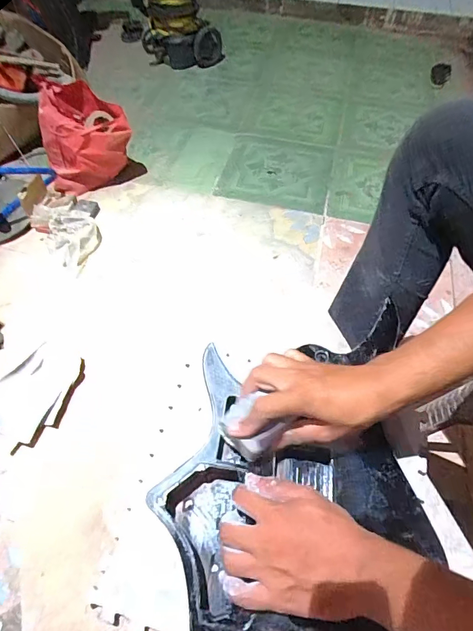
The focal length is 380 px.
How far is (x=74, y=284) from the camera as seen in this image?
111.3cm

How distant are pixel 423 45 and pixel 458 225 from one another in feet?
6.31

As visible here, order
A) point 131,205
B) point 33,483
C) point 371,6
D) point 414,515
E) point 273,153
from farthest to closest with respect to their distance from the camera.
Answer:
point 371,6 > point 273,153 > point 131,205 > point 33,483 > point 414,515

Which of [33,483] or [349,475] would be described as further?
[33,483]

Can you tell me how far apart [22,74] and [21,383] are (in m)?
1.28

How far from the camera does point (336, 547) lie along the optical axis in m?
0.33

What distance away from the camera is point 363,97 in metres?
1.66

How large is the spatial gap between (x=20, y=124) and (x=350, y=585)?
1506 millimetres

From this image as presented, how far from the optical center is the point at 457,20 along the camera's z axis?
6.239ft

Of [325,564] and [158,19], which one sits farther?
[158,19]

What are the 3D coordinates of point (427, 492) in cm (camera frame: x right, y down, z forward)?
(21.7, 20.0, 43.4)

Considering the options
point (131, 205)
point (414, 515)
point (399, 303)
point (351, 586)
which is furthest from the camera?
point (131, 205)

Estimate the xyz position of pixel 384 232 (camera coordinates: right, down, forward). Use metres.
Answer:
(0.206, -0.115, 0.534)

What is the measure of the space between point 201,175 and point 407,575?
1405 mm

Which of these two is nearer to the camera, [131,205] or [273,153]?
[131,205]

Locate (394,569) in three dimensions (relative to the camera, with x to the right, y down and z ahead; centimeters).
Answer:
(11.9, 19.1, 28.8)

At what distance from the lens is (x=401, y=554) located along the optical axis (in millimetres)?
294

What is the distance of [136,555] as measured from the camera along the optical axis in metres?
0.39

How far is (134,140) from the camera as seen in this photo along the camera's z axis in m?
1.46

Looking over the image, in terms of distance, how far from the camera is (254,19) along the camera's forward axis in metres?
1.89

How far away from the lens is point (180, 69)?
69.82 inches

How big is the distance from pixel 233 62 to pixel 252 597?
2.04m

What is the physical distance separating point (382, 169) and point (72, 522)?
1377 millimetres
